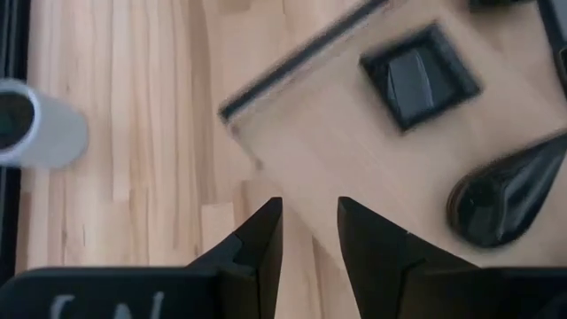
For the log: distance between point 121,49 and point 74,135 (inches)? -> Roughly 5.6 inches
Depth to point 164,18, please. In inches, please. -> Roughly 16.5 inches
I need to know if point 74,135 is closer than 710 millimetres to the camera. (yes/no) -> Yes
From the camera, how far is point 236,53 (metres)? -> Roughly 0.399 metres
